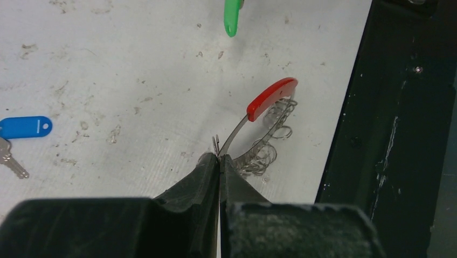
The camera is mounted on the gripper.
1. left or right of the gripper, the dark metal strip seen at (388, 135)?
right
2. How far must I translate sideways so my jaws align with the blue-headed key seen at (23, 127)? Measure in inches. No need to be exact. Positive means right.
-8
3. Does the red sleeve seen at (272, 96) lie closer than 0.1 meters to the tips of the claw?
Yes.
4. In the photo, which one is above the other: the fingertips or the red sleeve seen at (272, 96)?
The red sleeve seen at (272, 96).
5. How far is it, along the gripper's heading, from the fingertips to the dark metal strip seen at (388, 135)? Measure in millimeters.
91
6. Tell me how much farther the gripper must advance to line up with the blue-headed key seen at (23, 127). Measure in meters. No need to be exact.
0.07
